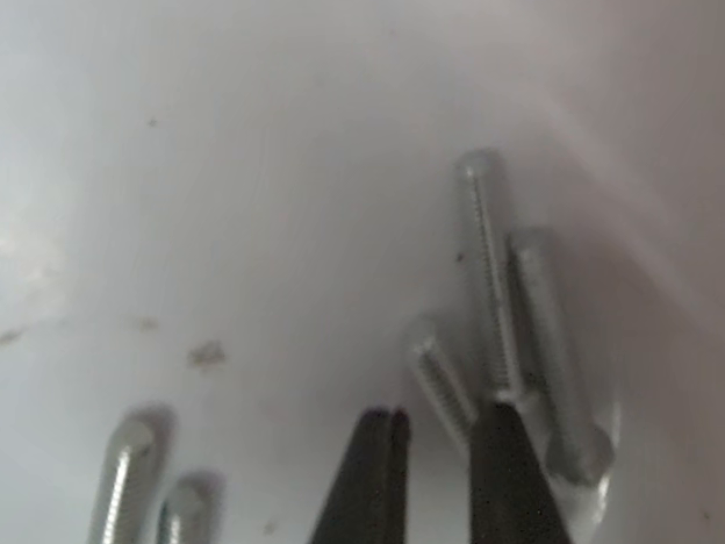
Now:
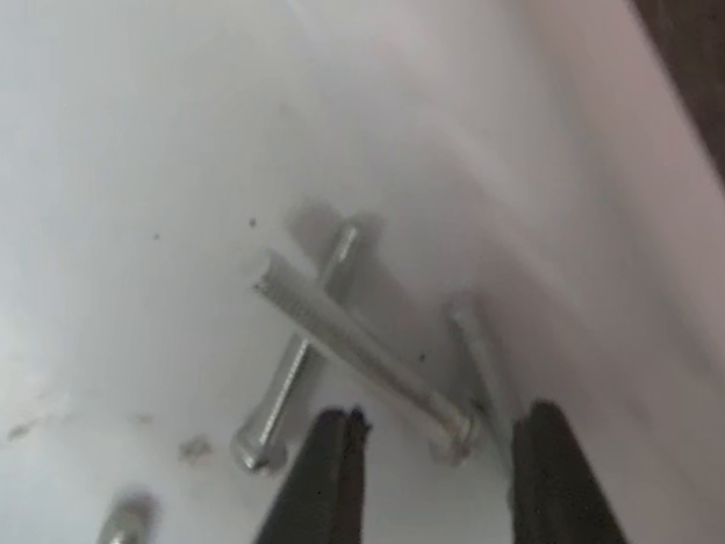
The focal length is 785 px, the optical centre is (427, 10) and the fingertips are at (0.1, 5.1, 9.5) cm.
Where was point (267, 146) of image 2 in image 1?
[270, 15]
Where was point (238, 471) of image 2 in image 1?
[256, 377]
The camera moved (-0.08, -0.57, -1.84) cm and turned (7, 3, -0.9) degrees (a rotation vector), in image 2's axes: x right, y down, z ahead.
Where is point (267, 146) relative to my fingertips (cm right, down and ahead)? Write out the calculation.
Match in image 1: (270, 15)
Lens distortion: small
Without the rotation = (270, 15) rotated by (-7, -3, 0.9) degrees = (224, 109)
Disparity in x = 224 - 267 = -43 px
Pixels from centre = 224 - 427 = -203 px
Depth = (focal length * move right - pixels from centre * move ahead) / disparity = (785 * (-0.08) - (-203) * (-1.84)) / (-43) = (-62.8 - 373.52) / (-43) = -436.32 / (-43) = 10.1 cm
Right of the camera ≈ -2.1 cm
Down from the camera ≈ 1.6 cm
Offset = (right, down, depth) - fingertips = (-2.1, 1.6, 10.1) - (0.1, 5.1, 9.5) = (-2.2, -3.5, 0.6) cm
Would the fingertips close on that exact spot? no
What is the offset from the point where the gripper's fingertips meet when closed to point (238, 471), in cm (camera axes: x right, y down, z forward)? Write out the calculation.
Match in image 1: (256, 377)
Lens distortion: small
Without the rotation = (256, 377) rotated by (-7, -3, 0.9) degrees = (192, 504)
Disparity in x = 192 - 238 = -46 px
Pixels from centre = 192 - 427 = -235 px
Depth = (focal length * move right - pixels from centre * move ahead) / disparity = (785 * (-0.08) - (-235) * (-1.84)) / (-46) = (-62.8 - 432.4) / (-46) = -495.2 / (-46) = 10.8 cm
Right of the camera ≈ -2.6 cm
Down from the camera ≈ 5.9 cm
Offset = (right, down, depth) - fingertips = (-2.6, 5.9, 10.8) - (0.1, 5.1, 9.5) = (-2.7, 0.8, 1.3) cm
Would the fingertips close on that exact spot? maybe
